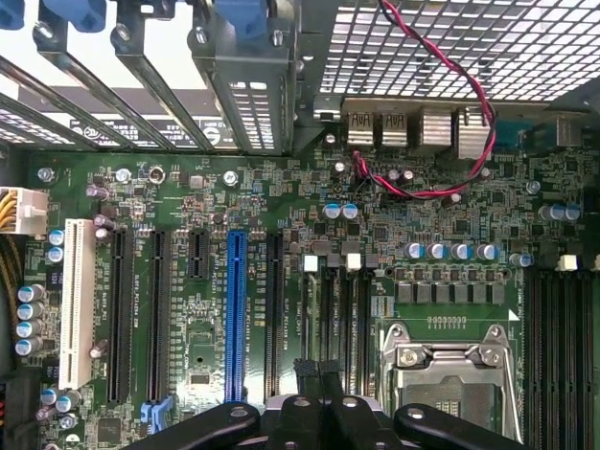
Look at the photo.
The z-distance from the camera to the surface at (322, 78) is 6 inches.
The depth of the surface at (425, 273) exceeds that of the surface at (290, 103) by 3 inches.
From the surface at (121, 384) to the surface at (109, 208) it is 4 inches.
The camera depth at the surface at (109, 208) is 8 inches.
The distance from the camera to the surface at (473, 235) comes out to 8 inches.
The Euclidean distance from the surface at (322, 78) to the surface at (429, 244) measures 4 inches.
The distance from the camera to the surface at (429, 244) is 8 inches.
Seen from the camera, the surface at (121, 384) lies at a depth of 8 inches.
